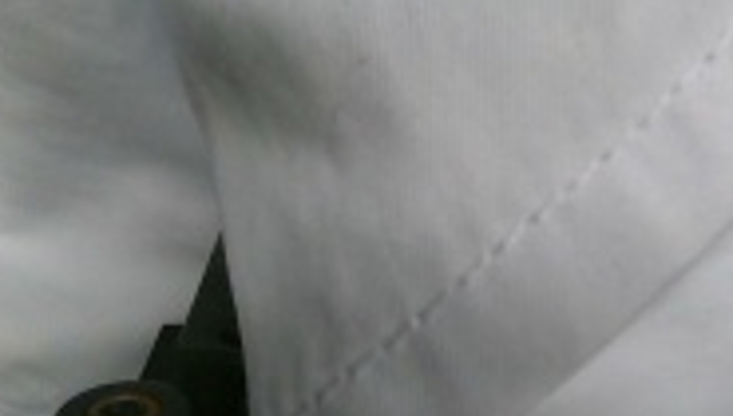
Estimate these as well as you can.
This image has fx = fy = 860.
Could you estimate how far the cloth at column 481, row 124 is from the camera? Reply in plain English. The depth is 6.2 centimeters.
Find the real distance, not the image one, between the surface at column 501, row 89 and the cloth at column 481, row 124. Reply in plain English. About 0.3 centimeters, straight-line.
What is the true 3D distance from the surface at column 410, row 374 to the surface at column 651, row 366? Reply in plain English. About 1.8 centimeters, straight-line.
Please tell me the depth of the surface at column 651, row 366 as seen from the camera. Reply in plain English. 6.3 centimeters from the camera.
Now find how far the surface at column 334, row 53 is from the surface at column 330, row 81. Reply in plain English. Just about 0.2 centimeters.
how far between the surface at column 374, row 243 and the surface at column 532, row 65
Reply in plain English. I'd say 1.7 centimeters.
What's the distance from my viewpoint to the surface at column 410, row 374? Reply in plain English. About 6.4 centimeters from the camera.
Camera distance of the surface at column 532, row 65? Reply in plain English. The depth is 6.1 centimeters.
